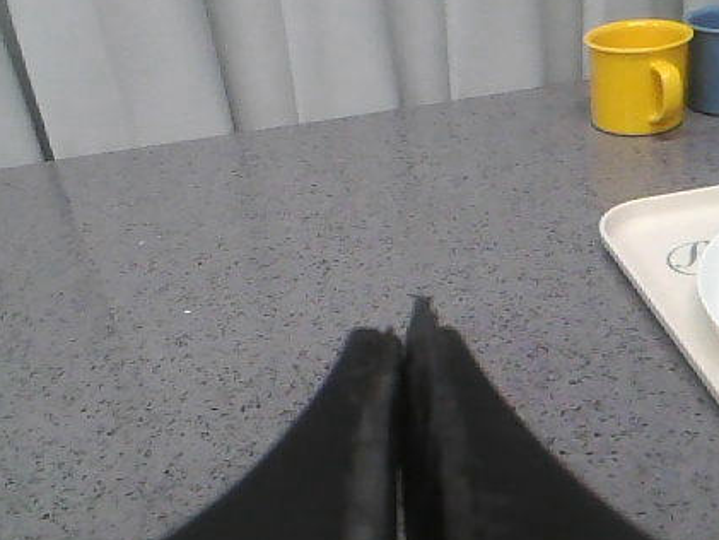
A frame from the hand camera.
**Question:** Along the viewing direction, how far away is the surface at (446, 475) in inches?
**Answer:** 3 inches

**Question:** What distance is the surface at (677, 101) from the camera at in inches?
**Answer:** 23 inches

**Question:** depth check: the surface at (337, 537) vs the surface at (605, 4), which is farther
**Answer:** the surface at (605, 4)

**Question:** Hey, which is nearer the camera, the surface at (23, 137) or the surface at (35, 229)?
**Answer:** the surface at (35, 229)

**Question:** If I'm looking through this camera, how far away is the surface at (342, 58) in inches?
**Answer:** 28 inches

